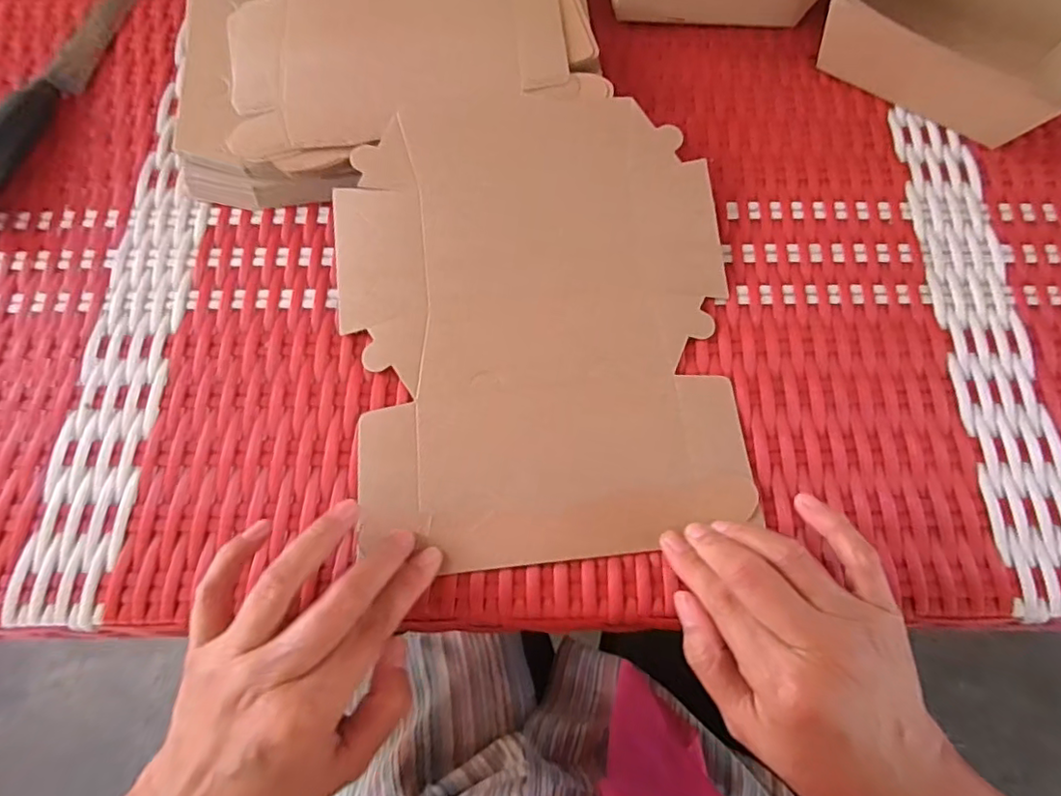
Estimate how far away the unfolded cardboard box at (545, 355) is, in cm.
32.0
